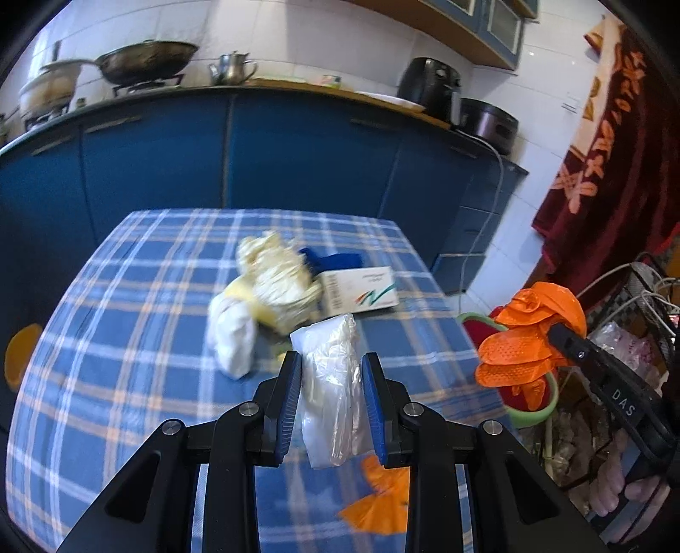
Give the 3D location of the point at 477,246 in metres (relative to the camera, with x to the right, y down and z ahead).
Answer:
(0.718, -0.225, 1.166)

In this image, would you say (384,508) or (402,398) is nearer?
(402,398)

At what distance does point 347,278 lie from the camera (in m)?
0.295

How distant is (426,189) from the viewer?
2.674ft

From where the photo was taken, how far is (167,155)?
0.450m

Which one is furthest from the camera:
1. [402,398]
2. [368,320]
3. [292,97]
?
[292,97]

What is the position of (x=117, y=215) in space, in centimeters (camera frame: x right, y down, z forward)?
(-54.4, -18.9, 47.0)

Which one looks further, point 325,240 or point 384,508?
point 325,240

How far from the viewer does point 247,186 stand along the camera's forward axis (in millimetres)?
593

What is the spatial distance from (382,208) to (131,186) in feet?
2.389

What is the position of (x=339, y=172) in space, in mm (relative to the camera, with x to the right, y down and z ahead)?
(16, -322, 665)

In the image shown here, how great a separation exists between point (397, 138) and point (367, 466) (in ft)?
2.510

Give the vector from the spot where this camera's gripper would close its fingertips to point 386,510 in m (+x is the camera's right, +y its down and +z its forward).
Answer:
(0.038, 0.122, 0.006)

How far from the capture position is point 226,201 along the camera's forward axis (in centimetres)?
59.7

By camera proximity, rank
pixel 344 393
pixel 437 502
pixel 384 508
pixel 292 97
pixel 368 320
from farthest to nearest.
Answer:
pixel 292 97 → pixel 368 320 → pixel 384 508 → pixel 344 393 → pixel 437 502

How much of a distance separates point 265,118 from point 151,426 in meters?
0.610

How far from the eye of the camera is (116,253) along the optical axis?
300 millimetres

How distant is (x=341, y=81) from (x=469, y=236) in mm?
917

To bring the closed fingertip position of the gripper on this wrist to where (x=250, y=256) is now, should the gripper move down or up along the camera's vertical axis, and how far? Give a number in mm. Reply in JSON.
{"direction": "up", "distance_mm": 69}

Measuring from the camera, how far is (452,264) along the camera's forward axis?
116.4 cm

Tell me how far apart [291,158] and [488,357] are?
606 millimetres

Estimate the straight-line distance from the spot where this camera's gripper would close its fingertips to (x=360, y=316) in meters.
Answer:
0.179

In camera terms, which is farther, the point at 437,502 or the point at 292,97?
the point at 292,97

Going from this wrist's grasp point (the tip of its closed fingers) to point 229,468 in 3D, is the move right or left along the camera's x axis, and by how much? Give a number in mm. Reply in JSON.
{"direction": "left", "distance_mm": 26}

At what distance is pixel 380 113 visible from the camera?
0.578m

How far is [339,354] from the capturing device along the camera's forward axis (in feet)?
0.377

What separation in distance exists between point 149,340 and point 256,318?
11.9cm
